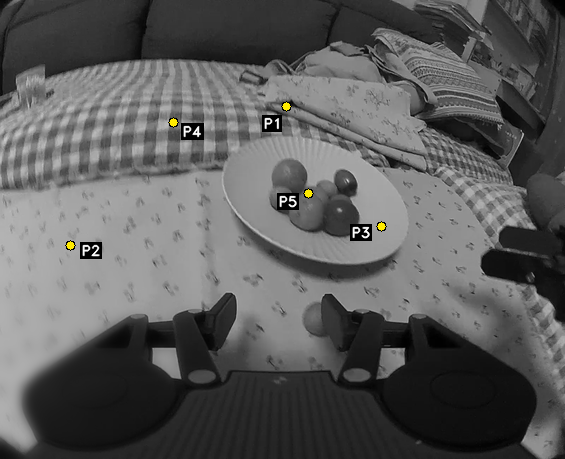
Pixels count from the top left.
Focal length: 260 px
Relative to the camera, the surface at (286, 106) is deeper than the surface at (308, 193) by 9.5 cm.
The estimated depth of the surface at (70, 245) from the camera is 20.8 cm.
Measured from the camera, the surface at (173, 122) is 29.7 cm away.
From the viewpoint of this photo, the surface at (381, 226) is 27.9 cm away.
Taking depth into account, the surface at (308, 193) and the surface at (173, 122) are 20.0 cm apart.
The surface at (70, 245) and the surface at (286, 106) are 33.6 cm apart.
